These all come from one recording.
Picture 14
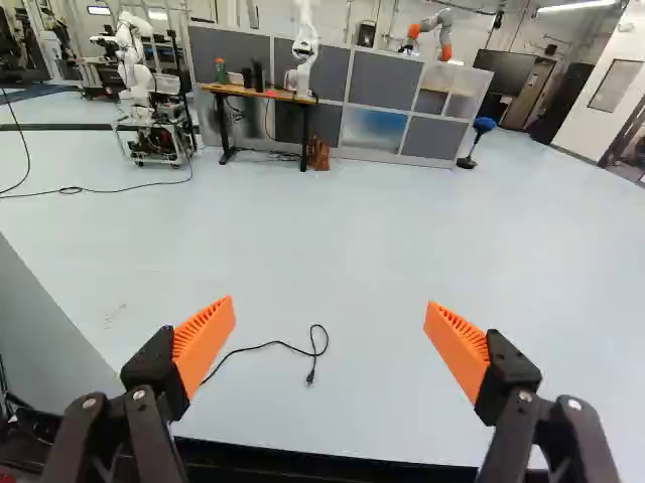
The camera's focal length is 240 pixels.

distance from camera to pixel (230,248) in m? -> 1.59 m
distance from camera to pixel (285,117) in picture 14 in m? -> 2.88 m
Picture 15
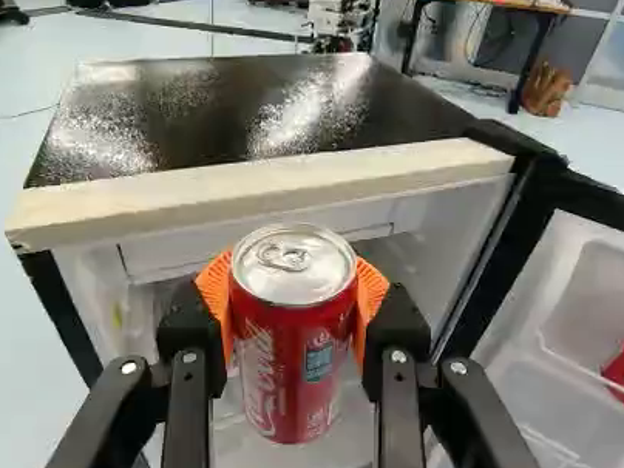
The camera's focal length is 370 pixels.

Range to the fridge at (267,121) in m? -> 0.40 m
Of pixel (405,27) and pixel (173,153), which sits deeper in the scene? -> pixel (405,27)
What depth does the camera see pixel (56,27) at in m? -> 3.67 m
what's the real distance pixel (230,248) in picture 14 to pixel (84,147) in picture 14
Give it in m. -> 2.50 m
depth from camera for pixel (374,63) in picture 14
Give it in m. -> 2.69 m
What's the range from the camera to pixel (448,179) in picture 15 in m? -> 0.36 m
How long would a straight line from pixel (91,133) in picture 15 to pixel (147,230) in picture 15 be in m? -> 0.15 m
